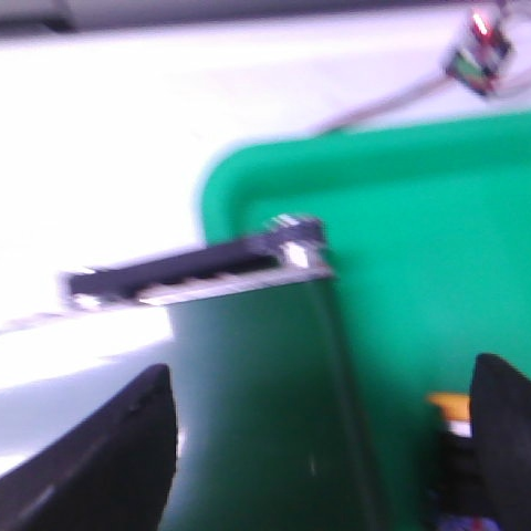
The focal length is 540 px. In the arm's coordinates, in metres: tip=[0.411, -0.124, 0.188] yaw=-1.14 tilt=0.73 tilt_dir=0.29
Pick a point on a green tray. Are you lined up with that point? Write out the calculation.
Green tray: pixel (513, 237)
Where the gripper would land if it went straight down: (301, 429)
Offset right in the image: about 0.133 m
Offset up in the image: about 0.112 m
Image right, in the arm's axes = (cos(yaw), sin(yaw)) = (cos(-1.14), sin(-1.14)) = (0.418, -0.909)
Image up, in the arm's axes = (-sin(yaw), cos(yaw)) = (0.909, 0.418)
Move = offset right * image right + offset up * image up = 0.133 * (0.418, -0.909) + 0.112 * (0.909, 0.418) = (0.157, -0.074) m
Goal = tip + move = (0.411, -0.124) + (0.157, -0.074) = (0.568, -0.198) m
Length of the move = sqrt(0.157^2 + (-0.074)^2) = 0.174 m
Lined up (within 0.02 m)? 0.174 >= 0.02, so no
